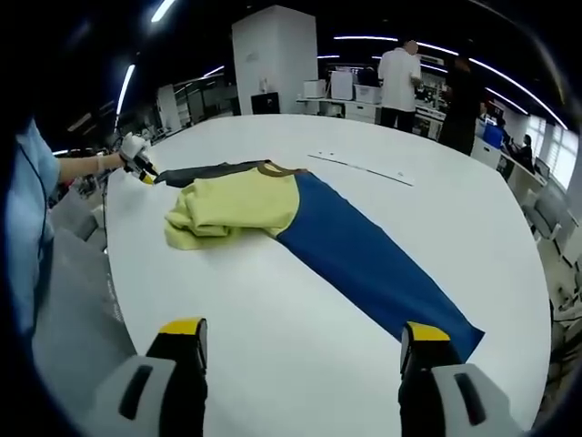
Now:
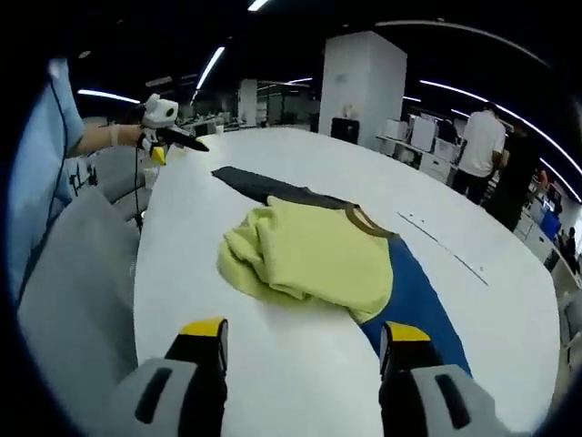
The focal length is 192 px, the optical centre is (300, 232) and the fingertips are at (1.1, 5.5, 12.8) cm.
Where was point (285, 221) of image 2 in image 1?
[207, 191]
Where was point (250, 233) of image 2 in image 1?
[182, 207]
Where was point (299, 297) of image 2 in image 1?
[223, 233]
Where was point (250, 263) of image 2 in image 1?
[187, 227]
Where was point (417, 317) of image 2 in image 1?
[328, 220]
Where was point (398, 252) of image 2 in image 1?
[305, 181]
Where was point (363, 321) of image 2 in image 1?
[276, 235]
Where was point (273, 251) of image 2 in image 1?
[198, 211]
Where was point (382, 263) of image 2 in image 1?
[290, 192]
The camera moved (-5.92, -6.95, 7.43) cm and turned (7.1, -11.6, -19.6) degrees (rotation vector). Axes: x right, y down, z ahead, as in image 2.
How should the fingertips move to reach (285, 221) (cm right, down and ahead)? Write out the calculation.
Same point in image 1: (207, 191)
Lens distortion: too large to triangulate
Depth: about 27.2 cm
Right of the camera = (x - centre x) * depth / focal length = (285 - 300) * 27.2 / 192 = -2.1 cm
Down from the camera = (y - centre y) * depth / focal length = (221 - 232) * 27.2 / 192 = -1.6 cm
Offset = (right, down, depth) - fingertips = (-2.1, -1.6, 27.2) - (1.1, 5.5, 12.8) = (-3.2, -7.1, 14.4) cm
Would closing now pinch that exact spot? no
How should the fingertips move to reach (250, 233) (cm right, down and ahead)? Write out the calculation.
Same point in image 1: (182, 207)
Lens distortion: too large to triangulate
Depth: about 27.2 cm
Right of the camera: about -7.3 cm
Down from the camera: about 0.2 cm
Offset = (right, down, depth) - fingertips = (-7.3, 0.2, 27.2) - (1.1, 5.5, 12.8) = (-8.4, -5.3, 14.4) cm
Would closing now pinch that exact spot? no
